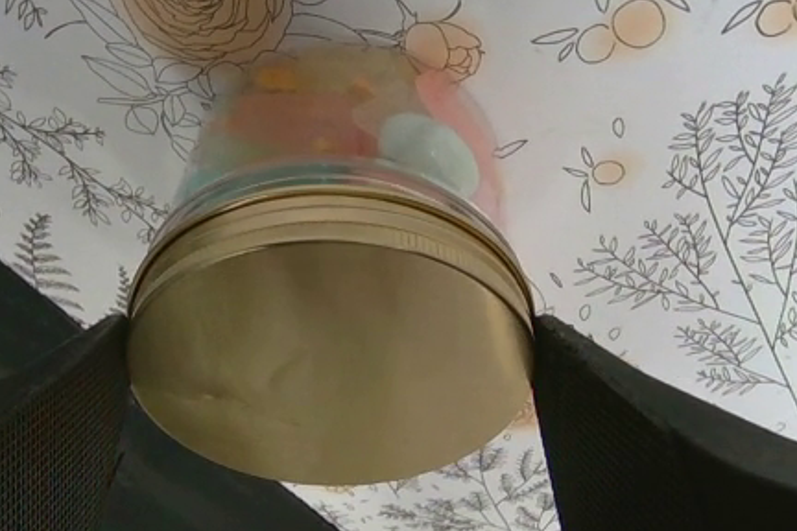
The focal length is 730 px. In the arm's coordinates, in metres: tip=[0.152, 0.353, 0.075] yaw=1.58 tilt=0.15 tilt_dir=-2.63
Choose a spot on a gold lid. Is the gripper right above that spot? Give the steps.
Gold lid: at (329, 334)
Spot straight below the gripper: (333, 329)
Gap right in the image ≈ 0.000 m
Gap up in the image ≈ 0.011 m
Image right, in the arm's axes = (cos(yaw), sin(yaw)) = (cos(1.58), sin(1.58)) = (-0.009, 1.000)
Image up, in the arm's axes = (-sin(yaw), cos(yaw)) = (-1.000, -0.009)
Move = gap right × image right + gap up × image up = 0.000 × (-0.009, 1.000) + 0.011 × (-1.000, -0.009) = (-0.011, 0.000) m
New position = tip + move = (0.152, 0.353) + (-0.011, 0.000) = (0.141, 0.353) m
Distance to move = √((-0.011)² + 0.000²) = 0.011 m
Lined up (within 0.02 m)? 0.011 < 0.02, so yes
